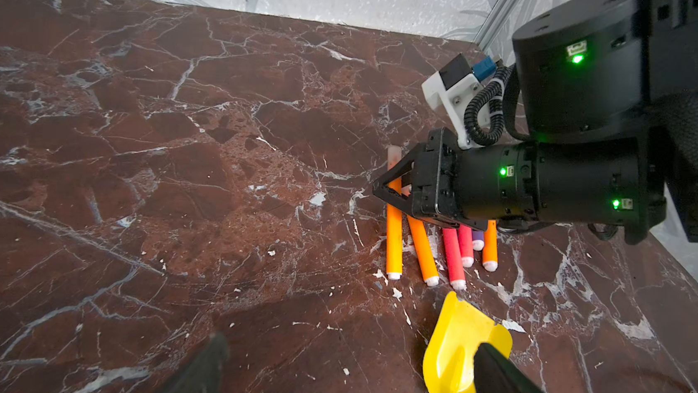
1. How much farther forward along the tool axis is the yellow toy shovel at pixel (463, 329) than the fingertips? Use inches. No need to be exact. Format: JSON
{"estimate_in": 5}
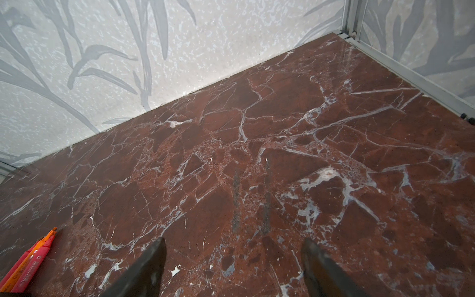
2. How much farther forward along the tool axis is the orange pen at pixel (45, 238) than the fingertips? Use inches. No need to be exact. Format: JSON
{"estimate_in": 6}
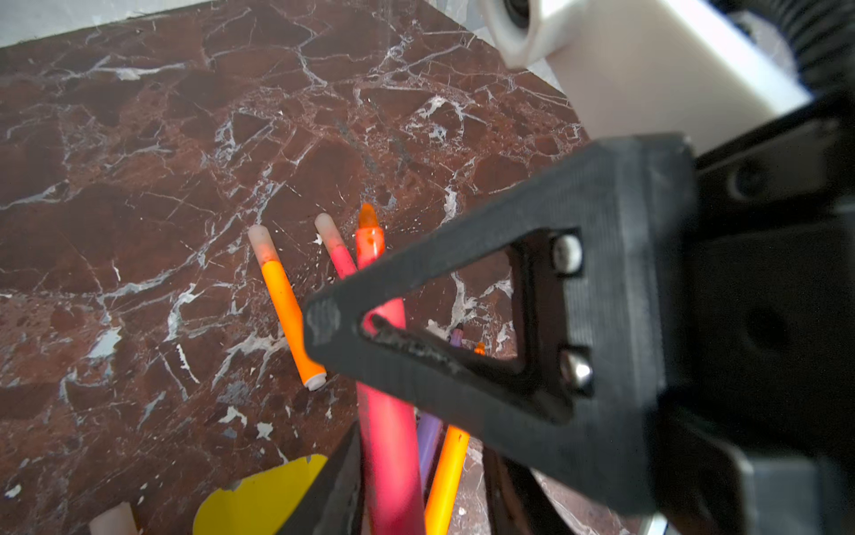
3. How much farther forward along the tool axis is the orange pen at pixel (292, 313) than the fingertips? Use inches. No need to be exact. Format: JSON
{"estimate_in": 5}
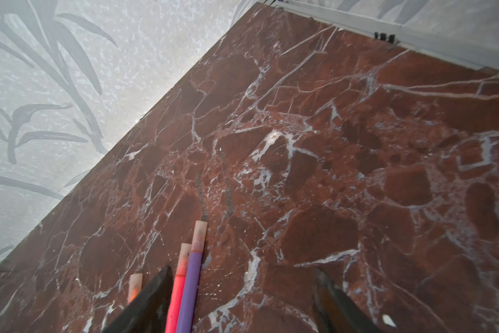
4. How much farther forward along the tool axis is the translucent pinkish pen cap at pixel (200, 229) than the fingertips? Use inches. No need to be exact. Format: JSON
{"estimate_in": 5}
